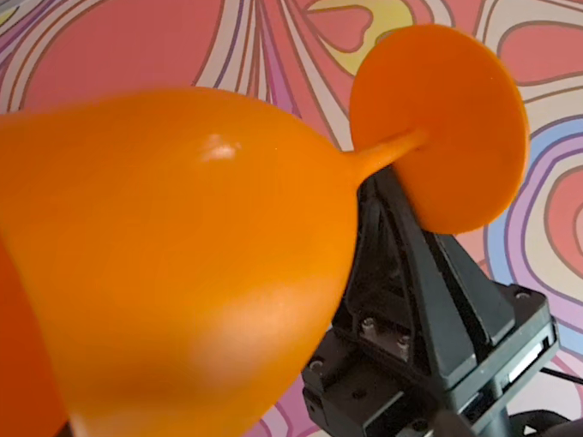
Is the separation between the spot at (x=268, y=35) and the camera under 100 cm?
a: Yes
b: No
a
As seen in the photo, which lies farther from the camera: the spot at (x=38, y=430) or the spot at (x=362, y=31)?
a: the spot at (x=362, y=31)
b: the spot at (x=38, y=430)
a
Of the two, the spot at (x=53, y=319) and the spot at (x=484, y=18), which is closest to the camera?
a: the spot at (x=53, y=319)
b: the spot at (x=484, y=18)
a
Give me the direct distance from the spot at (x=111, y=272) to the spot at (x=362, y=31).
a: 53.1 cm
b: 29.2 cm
a
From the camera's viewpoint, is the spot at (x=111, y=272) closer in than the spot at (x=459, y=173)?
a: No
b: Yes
b
